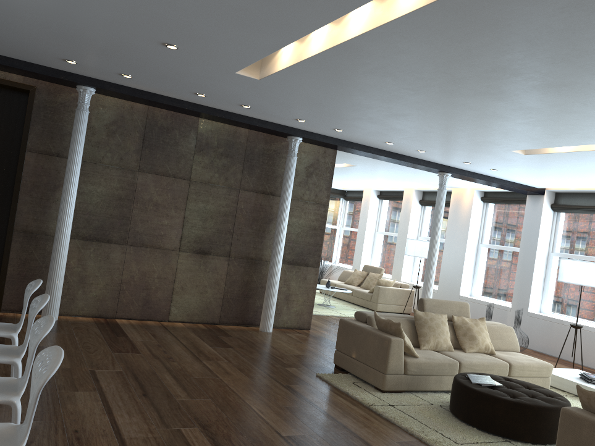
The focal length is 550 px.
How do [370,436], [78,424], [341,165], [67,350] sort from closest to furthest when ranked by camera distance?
[78,424] < [370,436] < [67,350] < [341,165]

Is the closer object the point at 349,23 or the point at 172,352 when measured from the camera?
the point at 349,23

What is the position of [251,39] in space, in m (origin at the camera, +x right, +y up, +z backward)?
(-0.37, 1.48, -4.40)

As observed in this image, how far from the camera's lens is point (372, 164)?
10.5 m

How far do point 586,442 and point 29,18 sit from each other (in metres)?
5.43

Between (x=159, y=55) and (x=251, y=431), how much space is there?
11.5 ft

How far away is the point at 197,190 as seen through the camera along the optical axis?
7.74 m

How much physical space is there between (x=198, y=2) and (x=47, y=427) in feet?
9.99

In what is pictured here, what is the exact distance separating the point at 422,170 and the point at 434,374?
4.45 meters

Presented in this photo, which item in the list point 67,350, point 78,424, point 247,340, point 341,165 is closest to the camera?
point 78,424

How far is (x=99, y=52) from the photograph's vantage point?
17.8ft

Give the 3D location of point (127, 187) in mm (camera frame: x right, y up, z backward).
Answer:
(-2268, 475, -7297)

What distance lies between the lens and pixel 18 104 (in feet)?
22.5

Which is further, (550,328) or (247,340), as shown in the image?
(550,328)

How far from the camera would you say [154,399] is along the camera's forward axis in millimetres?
4464

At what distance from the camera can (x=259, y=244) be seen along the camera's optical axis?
8.22 meters

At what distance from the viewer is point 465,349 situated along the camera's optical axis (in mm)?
6579

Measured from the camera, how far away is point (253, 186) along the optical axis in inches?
320

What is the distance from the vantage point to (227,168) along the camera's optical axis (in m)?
7.93

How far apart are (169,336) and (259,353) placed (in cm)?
114

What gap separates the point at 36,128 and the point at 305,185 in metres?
3.84

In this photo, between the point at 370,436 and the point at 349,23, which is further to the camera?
the point at 370,436

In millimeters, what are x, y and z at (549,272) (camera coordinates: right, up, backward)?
(4786, -932, -10440)
